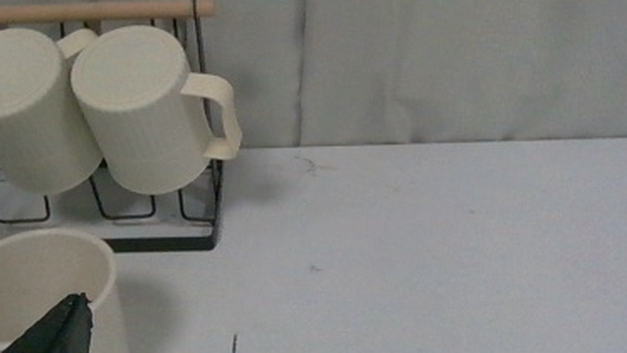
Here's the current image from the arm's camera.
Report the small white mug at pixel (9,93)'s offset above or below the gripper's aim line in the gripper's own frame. 111 mm down
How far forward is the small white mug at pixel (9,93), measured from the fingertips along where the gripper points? 305 mm
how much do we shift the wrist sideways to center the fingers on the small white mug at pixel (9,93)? 181 mm left
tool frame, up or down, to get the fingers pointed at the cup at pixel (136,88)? down
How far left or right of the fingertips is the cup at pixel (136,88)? 100 mm left
